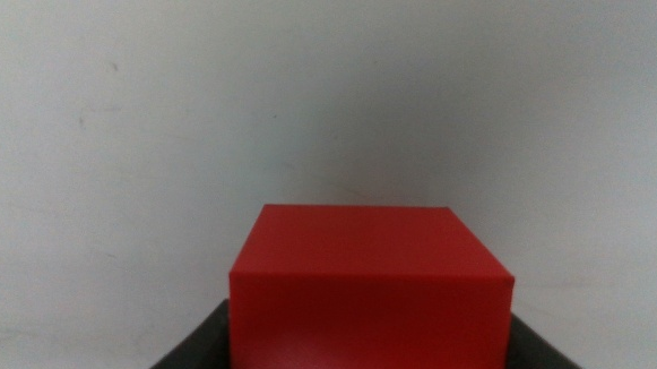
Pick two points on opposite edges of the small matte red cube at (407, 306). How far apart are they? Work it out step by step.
Real size ≈ 5.1 cm
Opposite edges: (230, 306), (510, 306)
Size in the image = 510 − 230 = 280 px
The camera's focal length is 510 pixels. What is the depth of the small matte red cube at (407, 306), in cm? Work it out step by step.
Depth = focal length × real size / size in the image = 510 × 5.1 / 280 = 9.3 cm
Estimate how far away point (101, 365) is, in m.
0.169
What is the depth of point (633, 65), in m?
0.156
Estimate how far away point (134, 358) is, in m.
0.168
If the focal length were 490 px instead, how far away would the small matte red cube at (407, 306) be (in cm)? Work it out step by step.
Depth = focal length × real size / size in the image = 490 × 5.1 / 280 = 8.9 cm
